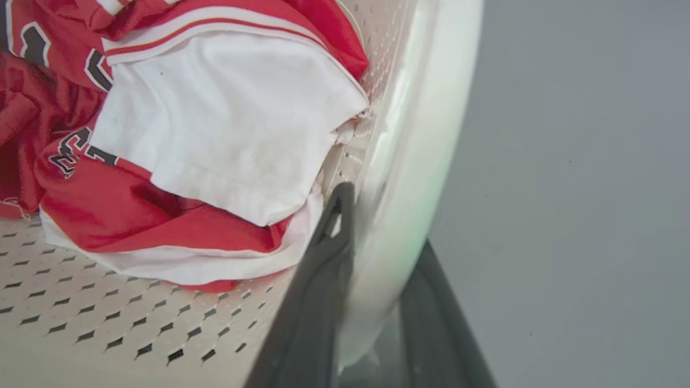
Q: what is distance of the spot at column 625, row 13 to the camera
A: It's about 36.9 cm away.
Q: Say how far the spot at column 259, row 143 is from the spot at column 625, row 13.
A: 44.6 cm or so.
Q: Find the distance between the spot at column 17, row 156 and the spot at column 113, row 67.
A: Roughly 9.0 cm in a straight line.
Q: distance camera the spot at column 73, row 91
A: The spot at column 73, row 91 sits about 22.8 cm away.
